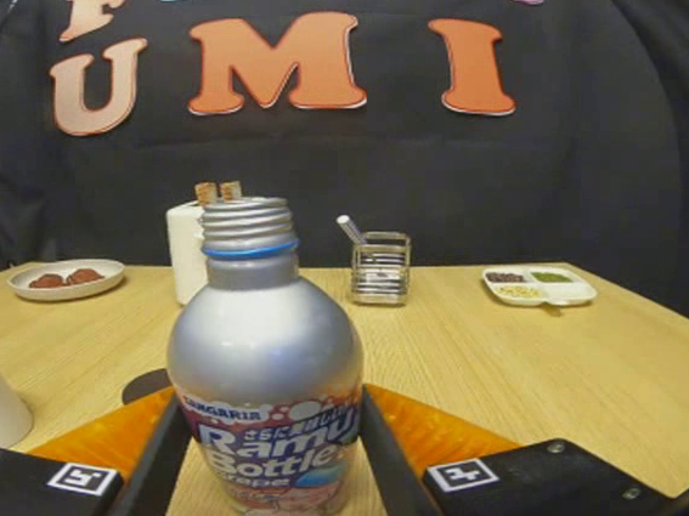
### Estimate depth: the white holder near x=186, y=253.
0.468 m or so.

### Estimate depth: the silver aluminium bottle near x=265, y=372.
0.100 m or so.

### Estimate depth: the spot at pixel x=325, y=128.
0.709 m or so.

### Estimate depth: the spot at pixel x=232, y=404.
0.101 m or so.

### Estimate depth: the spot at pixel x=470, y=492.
0.070 m or so.

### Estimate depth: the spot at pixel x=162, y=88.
0.667 m or so.

